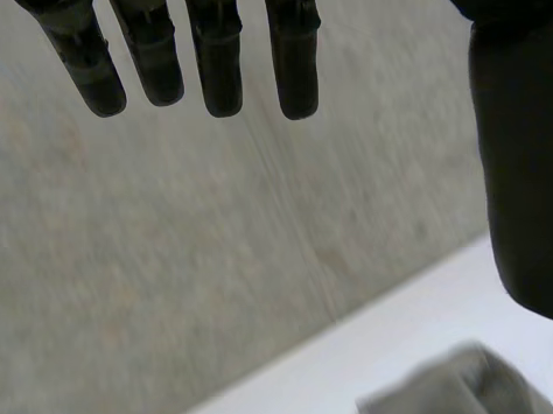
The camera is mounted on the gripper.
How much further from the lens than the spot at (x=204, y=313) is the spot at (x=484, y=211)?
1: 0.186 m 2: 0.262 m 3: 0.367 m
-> 1
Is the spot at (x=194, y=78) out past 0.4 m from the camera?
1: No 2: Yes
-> 2
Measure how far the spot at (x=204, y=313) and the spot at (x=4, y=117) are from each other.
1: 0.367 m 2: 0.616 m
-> 1
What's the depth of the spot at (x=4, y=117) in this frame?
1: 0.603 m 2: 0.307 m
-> 1
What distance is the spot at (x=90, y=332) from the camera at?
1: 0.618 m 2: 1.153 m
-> 1
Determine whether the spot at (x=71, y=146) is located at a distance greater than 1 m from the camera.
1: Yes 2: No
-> 2
